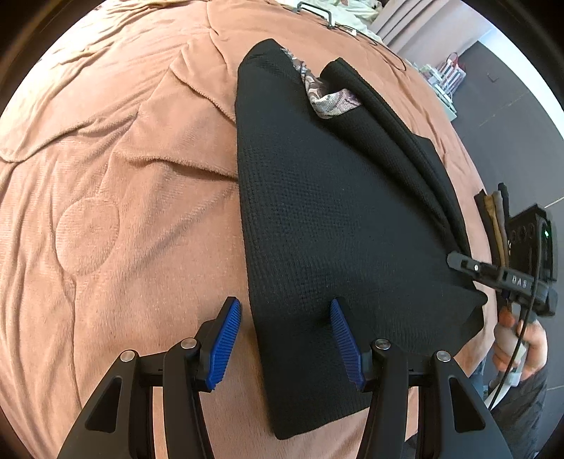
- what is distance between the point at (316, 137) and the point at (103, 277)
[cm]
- 17 centimetres.
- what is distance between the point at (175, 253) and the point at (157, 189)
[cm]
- 4 centimetres.
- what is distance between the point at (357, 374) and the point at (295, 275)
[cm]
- 6 centimetres.
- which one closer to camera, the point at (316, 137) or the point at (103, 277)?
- The point at (103, 277).
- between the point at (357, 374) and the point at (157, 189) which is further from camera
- The point at (157, 189).
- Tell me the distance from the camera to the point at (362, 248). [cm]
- 14 centimetres.
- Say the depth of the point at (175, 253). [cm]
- 11 centimetres.
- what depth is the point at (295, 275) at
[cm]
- 11 centimetres.
